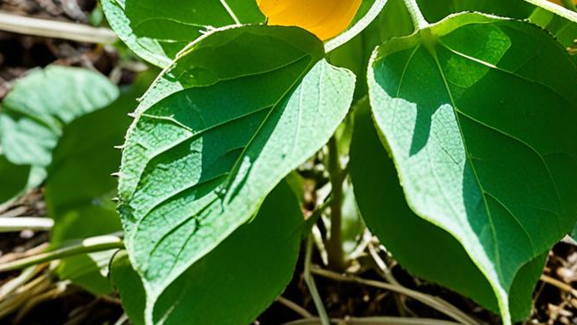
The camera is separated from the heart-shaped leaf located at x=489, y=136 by 20.9 cm.
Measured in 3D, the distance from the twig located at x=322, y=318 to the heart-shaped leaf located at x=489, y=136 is 7.7 cm.
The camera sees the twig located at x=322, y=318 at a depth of 26.7 cm.
